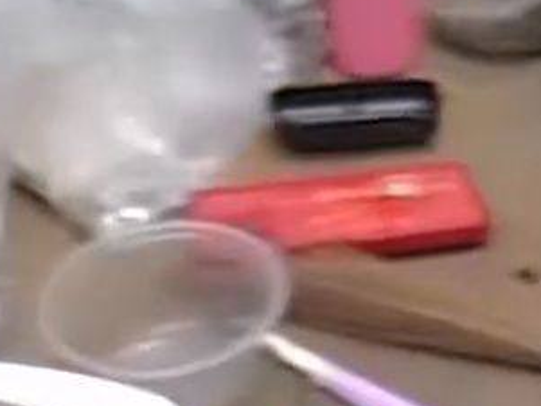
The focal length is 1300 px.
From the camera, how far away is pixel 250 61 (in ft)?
2.711

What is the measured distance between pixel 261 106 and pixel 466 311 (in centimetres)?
21.8

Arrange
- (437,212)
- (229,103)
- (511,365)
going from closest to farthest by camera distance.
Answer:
1. (511,365)
2. (437,212)
3. (229,103)

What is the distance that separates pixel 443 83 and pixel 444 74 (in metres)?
0.016

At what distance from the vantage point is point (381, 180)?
2.513 feet

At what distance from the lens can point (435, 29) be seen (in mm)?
903

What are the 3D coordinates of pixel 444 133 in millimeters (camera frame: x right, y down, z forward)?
(110, -43, 812)

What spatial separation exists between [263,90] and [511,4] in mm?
195

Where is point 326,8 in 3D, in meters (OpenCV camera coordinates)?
(0.038, -0.133, 0.890)

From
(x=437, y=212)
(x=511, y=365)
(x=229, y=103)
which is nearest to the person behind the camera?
(x=511, y=365)

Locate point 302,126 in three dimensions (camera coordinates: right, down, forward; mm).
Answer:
(20, -48, 814)

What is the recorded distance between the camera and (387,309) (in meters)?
0.673

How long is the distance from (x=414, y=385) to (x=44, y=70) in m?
0.282

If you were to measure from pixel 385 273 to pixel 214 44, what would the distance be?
0.203m

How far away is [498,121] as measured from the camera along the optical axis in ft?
2.707

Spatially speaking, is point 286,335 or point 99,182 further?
point 99,182

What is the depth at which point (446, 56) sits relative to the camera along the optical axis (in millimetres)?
891

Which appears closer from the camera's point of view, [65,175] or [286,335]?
[286,335]

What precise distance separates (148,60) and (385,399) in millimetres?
267

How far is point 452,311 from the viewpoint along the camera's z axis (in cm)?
66.8

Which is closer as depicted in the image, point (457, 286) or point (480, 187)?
point (457, 286)

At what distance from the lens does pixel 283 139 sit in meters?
0.807

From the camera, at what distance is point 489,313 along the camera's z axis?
665mm
